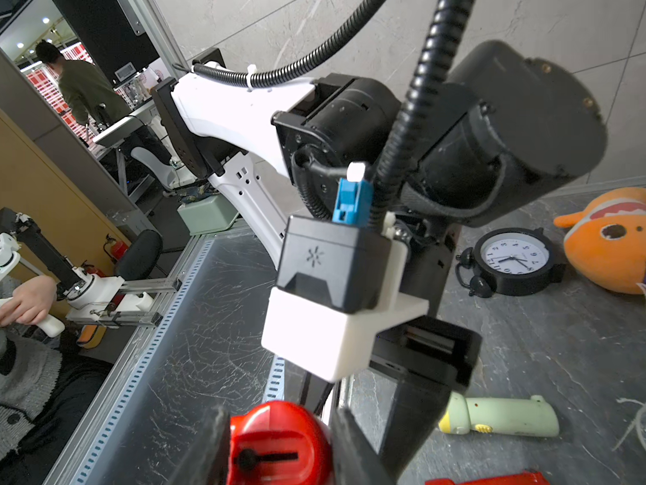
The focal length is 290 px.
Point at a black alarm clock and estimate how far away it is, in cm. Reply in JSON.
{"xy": [515, 262], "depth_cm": 44.9}
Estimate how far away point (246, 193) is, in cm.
40.9
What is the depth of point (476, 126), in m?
0.118
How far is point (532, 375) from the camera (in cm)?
38.2
